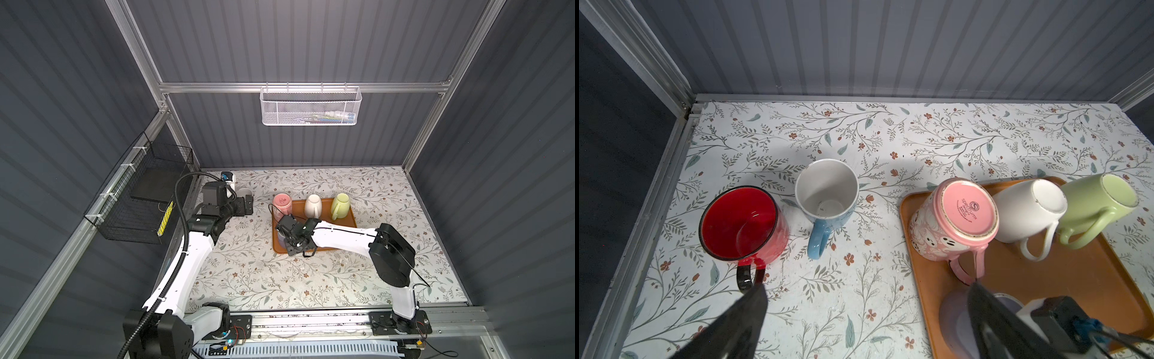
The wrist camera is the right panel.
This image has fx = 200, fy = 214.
<question>which closer to fingertip, the red mug located at 740,223 or the lavender mug located at 955,317
Options: the lavender mug | the red mug</question>
<answer>the lavender mug</answer>
